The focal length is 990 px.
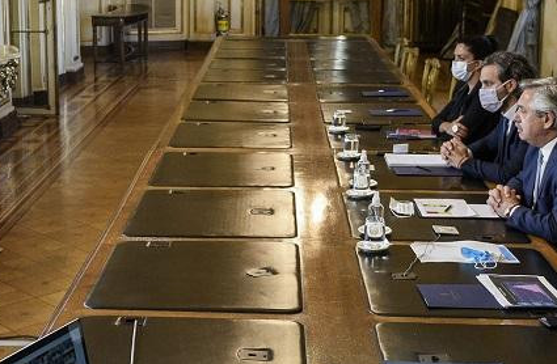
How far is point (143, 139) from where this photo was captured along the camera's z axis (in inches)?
323

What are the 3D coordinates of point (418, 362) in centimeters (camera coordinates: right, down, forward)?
(31, 40, 228)

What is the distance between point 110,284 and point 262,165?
1.56 m

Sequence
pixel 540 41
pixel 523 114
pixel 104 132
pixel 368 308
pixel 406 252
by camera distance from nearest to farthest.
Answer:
1. pixel 368 308
2. pixel 406 252
3. pixel 523 114
4. pixel 104 132
5. pixel 540 41

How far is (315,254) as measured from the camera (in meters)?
3.02

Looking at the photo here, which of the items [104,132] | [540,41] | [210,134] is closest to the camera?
[210,134]

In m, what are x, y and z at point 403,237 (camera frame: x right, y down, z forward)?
(0.39, 0.17, 3.22)

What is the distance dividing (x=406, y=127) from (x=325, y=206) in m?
1.55

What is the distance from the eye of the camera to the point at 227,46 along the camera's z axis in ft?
28.2

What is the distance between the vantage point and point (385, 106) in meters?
5.63

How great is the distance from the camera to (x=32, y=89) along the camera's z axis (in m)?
9.16

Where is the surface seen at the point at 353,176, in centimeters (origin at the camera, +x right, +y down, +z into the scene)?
(28, -2, 377)

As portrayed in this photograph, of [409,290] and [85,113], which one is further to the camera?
[85,113]

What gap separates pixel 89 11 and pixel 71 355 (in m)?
11.2

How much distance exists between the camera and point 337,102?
5.79 meters

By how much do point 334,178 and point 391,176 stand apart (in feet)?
0.80

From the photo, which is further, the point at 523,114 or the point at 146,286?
the point at 523,114

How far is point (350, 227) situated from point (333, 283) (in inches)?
21.8

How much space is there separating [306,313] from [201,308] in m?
0.27

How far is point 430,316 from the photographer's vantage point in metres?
2.57

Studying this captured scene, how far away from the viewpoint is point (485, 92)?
4.66 metres

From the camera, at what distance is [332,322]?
8.20ft

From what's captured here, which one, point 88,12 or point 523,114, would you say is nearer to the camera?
point 523,114
